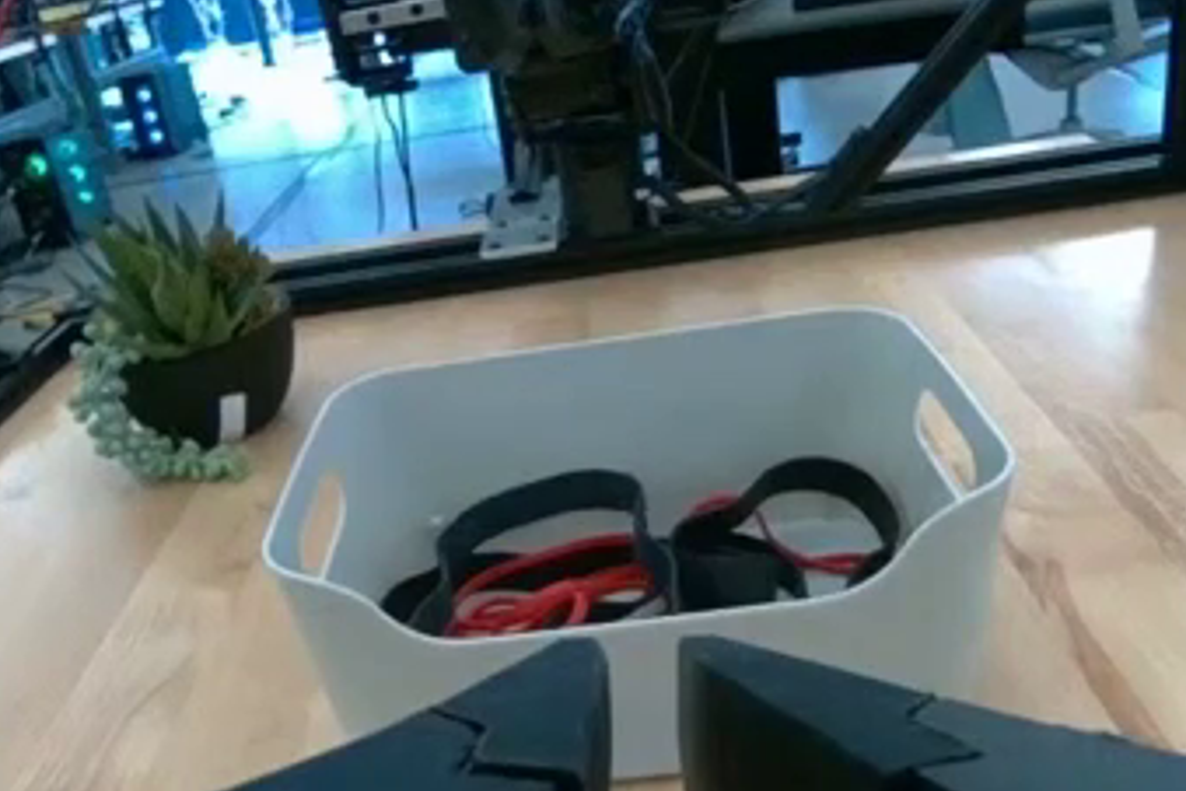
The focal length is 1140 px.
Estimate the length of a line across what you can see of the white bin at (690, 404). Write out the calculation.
Real size ≈ 18.1 cm
Edges: (287, 605), (1001, 506)
Size in the image = √((1001 − 287)² + (605 − 506)²) = 721 px
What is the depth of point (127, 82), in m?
4.214
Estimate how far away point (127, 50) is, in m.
4.180
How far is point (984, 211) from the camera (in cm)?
69.0
